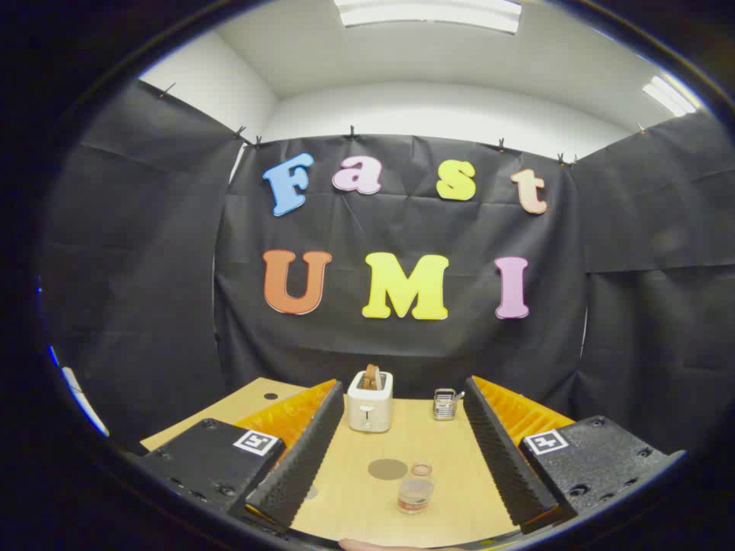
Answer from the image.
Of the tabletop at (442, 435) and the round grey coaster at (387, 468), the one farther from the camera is the tabletop.
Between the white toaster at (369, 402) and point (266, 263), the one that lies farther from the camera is point (266, 263).
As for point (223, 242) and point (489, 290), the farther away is point (223, 242).
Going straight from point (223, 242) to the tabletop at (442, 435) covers 51.4 in.
